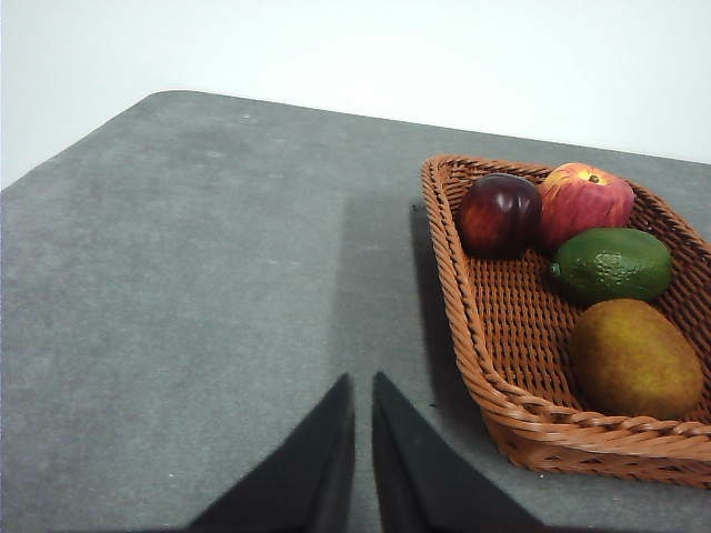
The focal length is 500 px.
more distant of pixel column 488, row 499 / pixel column 651, row 495 = pixel column 651, row 495
depth reading for pixel column 161, row 140 = 53.0 centimetres
farthest of pixel column 140, row 448 and pixel column 226, row 137 = pixel column 226, row 137
pixel column 686, row 453 compared to pixel column 152, row 356, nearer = pixel column 686, row 453
pixel column 152, row 356 to pixel column 686, row 453 straight line = 25.2 centimetres
Euclidean distance pixel column 488, row 499 to pixel column 226, row 137 = 55.1 centimetres
